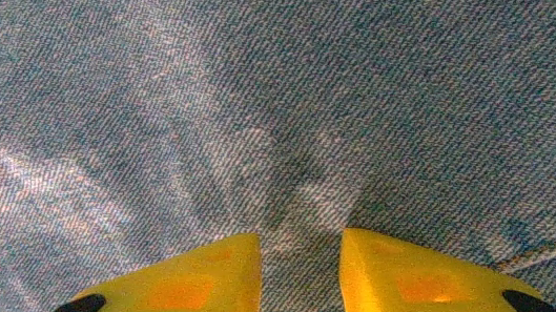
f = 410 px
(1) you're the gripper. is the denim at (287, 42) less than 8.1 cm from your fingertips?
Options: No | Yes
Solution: Yes
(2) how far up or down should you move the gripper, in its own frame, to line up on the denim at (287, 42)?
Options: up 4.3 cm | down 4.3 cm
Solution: up 4.3 cm
